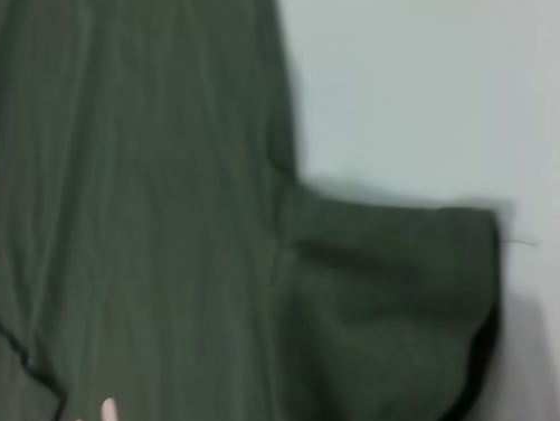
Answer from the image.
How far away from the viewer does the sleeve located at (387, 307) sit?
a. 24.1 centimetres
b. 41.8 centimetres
a. 24.1 centimetres
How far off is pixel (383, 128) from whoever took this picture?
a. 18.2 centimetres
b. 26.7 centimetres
b. 26.7 centimetres
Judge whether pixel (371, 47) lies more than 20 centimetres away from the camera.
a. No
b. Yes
b. Yes
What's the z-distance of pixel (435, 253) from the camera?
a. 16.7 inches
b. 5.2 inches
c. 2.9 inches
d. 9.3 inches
d. 9.3 inches
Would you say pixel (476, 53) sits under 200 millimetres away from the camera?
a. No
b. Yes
a. No
